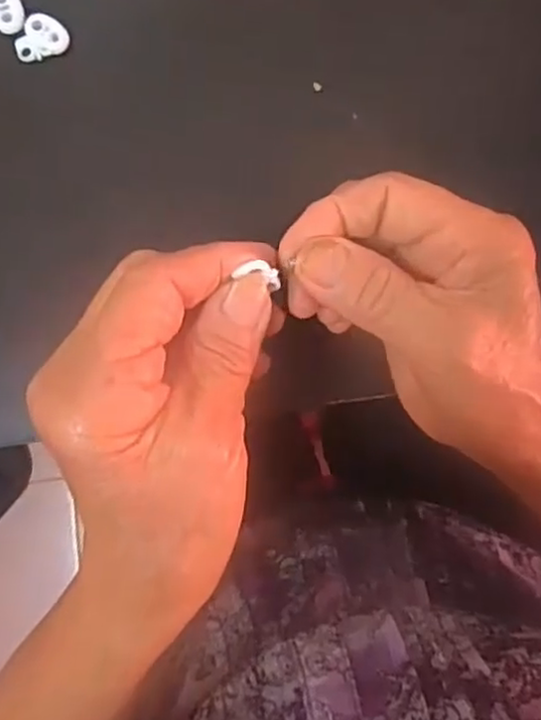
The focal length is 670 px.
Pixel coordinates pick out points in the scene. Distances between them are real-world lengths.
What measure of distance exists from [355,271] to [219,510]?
8.4 cm

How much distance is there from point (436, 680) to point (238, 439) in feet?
0.50

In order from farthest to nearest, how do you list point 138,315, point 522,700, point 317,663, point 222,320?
point 317,663 → point 522,700 → point 222,320 → point 138,315

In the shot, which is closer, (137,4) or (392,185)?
(392,185)

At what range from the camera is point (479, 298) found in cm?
21.0

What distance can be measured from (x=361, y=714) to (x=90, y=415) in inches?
6.98

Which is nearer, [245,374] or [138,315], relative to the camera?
[138,315]

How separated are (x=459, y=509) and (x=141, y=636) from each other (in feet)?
1.04

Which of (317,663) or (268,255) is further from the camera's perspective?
(317,663)

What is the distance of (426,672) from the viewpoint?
28.4 centimetres

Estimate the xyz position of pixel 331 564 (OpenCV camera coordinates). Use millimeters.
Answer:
(34, 111, 377)

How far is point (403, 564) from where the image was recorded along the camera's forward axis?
0.37 metres

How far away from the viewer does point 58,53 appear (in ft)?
1.07

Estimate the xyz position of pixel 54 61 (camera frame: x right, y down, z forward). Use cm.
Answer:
(-10.7, -14.8, 32.7)

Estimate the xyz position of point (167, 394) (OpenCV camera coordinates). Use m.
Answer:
(-0.029, 0.009, 0.195)

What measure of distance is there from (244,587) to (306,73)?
0.908 ft

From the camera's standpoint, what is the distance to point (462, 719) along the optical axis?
260mm

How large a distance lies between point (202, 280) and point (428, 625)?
0.20 metres

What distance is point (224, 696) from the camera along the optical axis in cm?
30.0

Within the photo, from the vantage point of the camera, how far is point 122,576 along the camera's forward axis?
200 mm

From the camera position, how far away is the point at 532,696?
0.848 feet

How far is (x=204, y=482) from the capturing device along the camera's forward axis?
19.3 cm

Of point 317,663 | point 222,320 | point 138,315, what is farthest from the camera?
point 317,663
